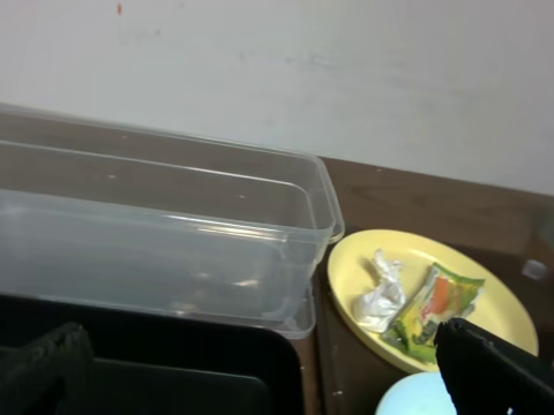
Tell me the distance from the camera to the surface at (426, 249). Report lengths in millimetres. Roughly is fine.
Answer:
about 415 mm
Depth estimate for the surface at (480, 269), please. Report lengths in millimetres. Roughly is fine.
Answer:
about 393 mm
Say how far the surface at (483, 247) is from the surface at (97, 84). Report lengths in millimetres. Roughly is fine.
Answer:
about 578 mm
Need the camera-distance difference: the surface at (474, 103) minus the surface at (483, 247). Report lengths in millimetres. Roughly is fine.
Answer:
about 111 mm
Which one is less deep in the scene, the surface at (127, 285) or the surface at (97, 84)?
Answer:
the surface at (127, 285)
